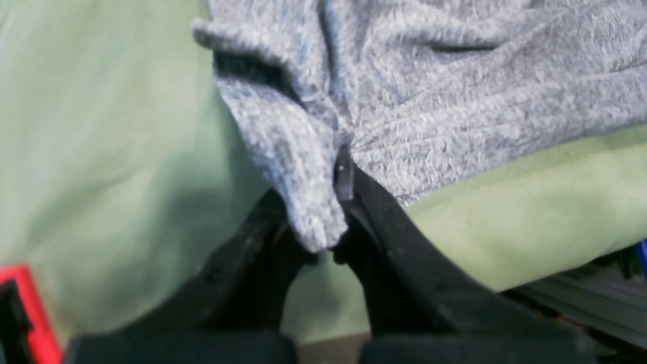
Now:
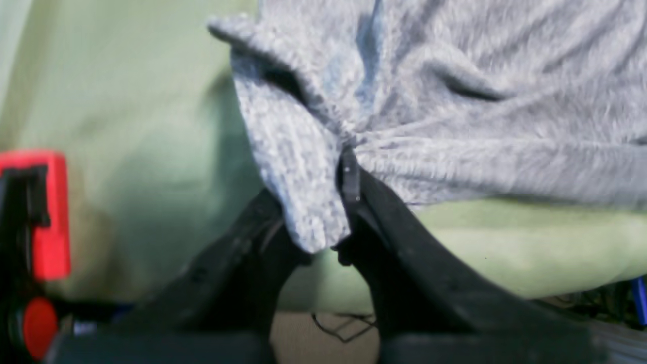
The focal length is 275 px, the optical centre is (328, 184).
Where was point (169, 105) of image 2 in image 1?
[107, 199]
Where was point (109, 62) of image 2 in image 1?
[43, 171]
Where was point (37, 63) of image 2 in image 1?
out of view
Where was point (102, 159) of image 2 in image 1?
[61, 263]
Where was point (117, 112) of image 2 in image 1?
[63, 217]
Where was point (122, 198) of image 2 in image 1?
[88, 294]
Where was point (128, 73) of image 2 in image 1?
[62, 177]
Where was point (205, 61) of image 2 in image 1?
[129, 147]
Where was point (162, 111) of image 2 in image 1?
[102, 206]
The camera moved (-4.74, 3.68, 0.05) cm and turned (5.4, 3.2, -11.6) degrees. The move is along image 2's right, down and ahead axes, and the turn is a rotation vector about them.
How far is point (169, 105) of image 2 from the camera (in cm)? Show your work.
Same point in image 1: (107, 199)
Lens distortion: small
Corrected for the turn = (107, 199) rotated by (-5.4, -3.2, 11.6) degrees = (79, 178)
Shift in x = 79 − 169 = -90 px
Pixels from centre = 79 − 328 = -249 px
Depth = (focal length × move right − pixels from centre × move ahead) ÷ shift = (275 × (-4.74) − (-249) × 0.05) ÷ (-90) = (-1303.5 − (-12.45)) ÷ (-90) = -1291.05 ÷ (-90) = 14.3 cm
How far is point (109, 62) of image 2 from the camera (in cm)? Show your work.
Same point in image 1: (43, 171)
Lens distortion: small
Corrected for the turn = (43, 171) rotated by (-5.4, -3.2, 11.6) degrees = (19, 135)
Shift in x = 19 − 109 = -90 px
Pixels from centre = 19 − 328 = -309 px
Depth = (focal length × move right − pixels from centre × move ahead) ÷ shift = (275 × (-4.74) − (-309) × 0.05) ÷ (-90) = (-1303.5 − (-15.45)) ÷ (-90) = -1288.05 ÷ (-90) = 14.3 cm
